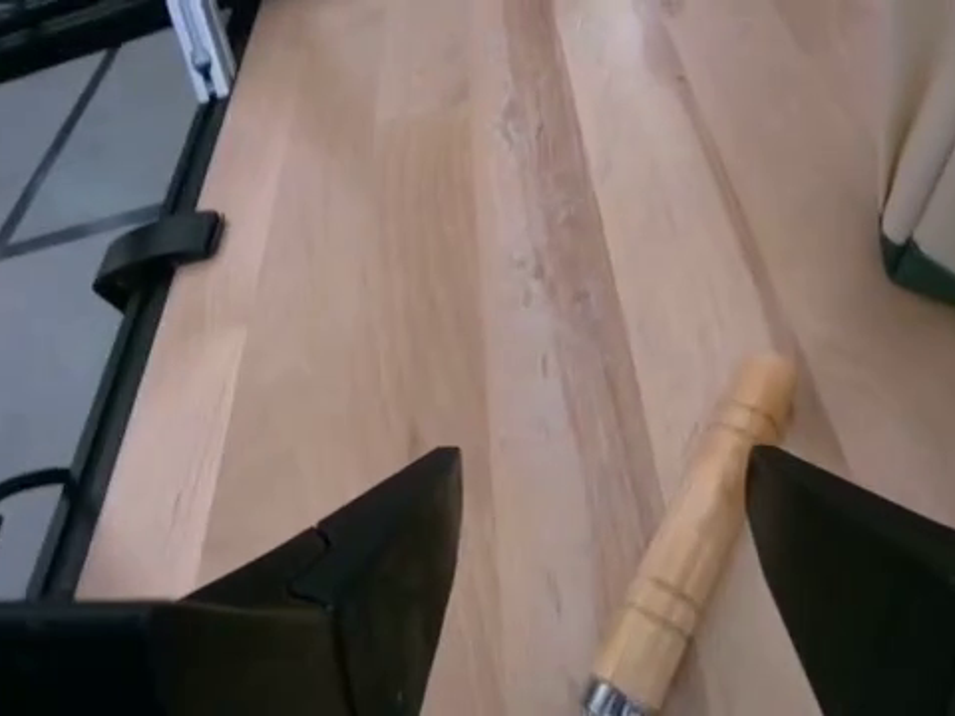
**Question:** How would you describe where the handle is, relative to the fingers, on all three gripper axes in cm? Answer in a sentence.
**Answer:** The gripper-frame move from the fingertips to the handle is 2.8 centimeters to the right, 3.8 centimeters down and 3.3 centimeters forward.

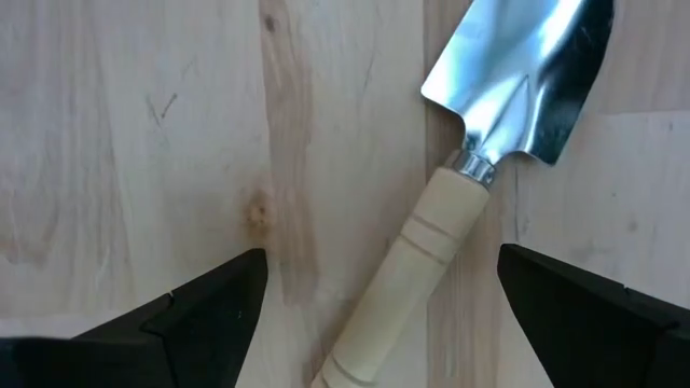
**Question:** How would you describe where the trowel at (473, 171) is, relative to the fingers, on all three gripper axes in cm? Answer in a sentence.
**Answer:** The gripper-frame move from the fingertips to the trowel at (473, 171) is 2.5 centimeters to the right, 2.9 centimeters up and 0.1 centimeters back.

